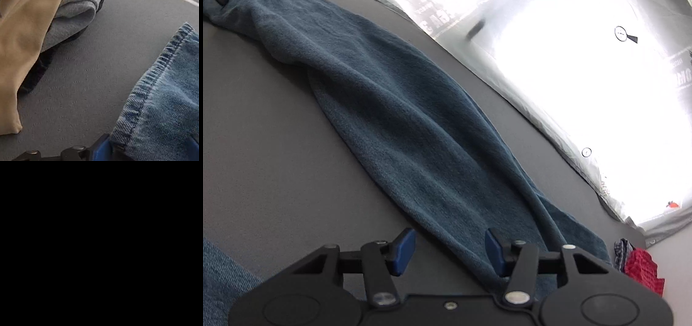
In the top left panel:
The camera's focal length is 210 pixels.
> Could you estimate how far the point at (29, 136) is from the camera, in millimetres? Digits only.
165
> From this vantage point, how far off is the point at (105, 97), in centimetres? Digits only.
19.7
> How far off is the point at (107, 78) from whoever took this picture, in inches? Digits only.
8.3
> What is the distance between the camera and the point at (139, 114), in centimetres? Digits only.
14.7
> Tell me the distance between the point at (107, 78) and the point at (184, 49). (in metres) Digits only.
0.081
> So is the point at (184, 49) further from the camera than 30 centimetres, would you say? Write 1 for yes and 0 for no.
0
